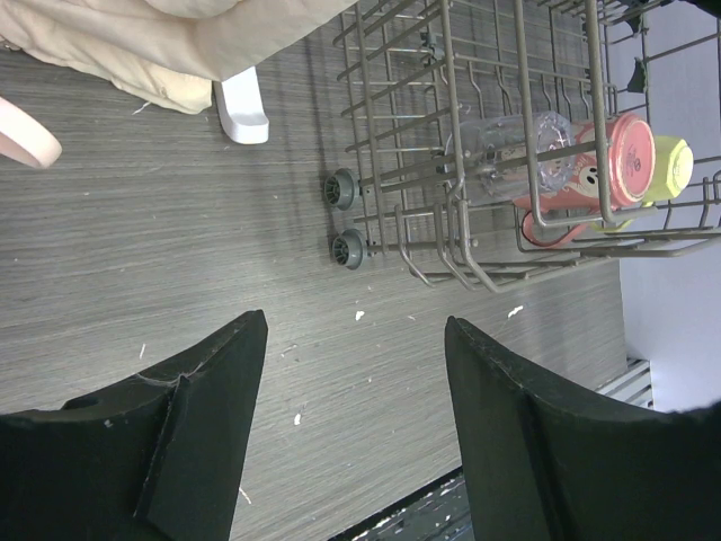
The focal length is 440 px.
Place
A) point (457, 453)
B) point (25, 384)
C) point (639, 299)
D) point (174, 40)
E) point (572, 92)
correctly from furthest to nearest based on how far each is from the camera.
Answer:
point (639, 299), point (572, 92), point (457, 453), point (25, 384), point (174, 40)

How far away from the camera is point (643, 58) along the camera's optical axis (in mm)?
588

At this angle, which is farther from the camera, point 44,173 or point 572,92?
point 572,92

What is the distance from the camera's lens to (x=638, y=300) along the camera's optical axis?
0.754m

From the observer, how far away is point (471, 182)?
1.344ft

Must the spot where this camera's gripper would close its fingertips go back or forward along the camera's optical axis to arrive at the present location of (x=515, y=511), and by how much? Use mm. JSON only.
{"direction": "back", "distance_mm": 65}

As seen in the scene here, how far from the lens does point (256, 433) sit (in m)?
0.351

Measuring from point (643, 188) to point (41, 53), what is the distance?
48.8cm

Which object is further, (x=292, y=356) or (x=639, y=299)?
(x=639, y=299)

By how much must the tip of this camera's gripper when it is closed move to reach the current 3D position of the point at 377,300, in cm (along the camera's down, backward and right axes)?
(1.0, -27.3, 1.8)

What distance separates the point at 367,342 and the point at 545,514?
0.345 metres

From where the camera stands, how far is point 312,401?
0.381m

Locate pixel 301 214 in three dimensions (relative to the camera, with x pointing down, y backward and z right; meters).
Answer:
(-0.049, -0.377, -0.051)

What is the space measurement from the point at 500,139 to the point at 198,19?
0.270 m

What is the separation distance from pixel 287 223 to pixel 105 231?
0.135m

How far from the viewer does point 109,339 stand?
29.3 cm

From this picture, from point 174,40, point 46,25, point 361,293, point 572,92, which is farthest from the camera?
point 572,92

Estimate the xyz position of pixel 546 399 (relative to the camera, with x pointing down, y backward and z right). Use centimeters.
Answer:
(2.3, -7.8, 3.3)

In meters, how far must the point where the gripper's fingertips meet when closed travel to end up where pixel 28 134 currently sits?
0.185

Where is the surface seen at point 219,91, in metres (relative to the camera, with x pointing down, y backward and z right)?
(-0.133, -0.323, -0.105)

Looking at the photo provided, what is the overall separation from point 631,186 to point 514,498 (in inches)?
15.93

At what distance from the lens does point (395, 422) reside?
433 millimetres

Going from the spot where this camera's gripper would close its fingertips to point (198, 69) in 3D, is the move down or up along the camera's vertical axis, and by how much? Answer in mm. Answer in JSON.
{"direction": "up", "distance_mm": 120}

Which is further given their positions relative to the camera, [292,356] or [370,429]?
[370,429]

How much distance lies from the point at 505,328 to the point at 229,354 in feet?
1.558

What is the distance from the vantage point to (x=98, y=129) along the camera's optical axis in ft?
0.954

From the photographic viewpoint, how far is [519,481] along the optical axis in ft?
0.266
